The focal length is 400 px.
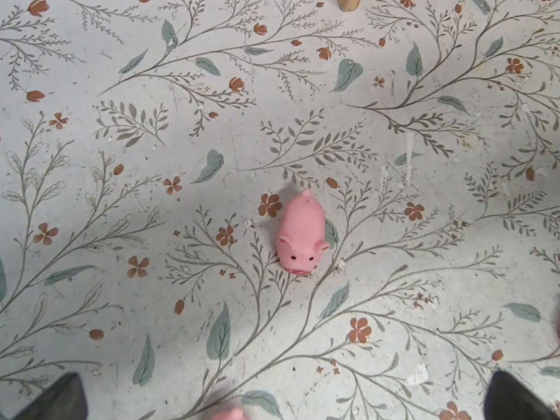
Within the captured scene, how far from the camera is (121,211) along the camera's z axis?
271mm

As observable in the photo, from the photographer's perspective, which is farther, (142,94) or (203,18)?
(203,18)

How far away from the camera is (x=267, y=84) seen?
1.006ft

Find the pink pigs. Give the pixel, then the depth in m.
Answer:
(300, 232), 0.253 m

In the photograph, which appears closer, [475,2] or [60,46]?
[60,46]

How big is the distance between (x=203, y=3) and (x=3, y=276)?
233mm

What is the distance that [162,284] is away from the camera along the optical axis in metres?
0.263

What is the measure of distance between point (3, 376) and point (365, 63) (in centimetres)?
31.2

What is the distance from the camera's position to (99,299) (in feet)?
0.843

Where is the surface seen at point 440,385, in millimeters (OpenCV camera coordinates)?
(101, 101, 264)

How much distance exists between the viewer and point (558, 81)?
335 mm

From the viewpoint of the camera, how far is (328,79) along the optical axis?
31.3 centimetres

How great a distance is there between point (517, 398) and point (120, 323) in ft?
0.736

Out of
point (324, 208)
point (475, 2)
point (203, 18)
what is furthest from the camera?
point (475, 2)

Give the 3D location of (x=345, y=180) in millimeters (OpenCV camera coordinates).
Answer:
(48, -21, 293)

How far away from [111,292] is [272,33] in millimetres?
216

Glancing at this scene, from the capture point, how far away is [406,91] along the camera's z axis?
0.318 meters

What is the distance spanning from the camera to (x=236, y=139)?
0.960 ft
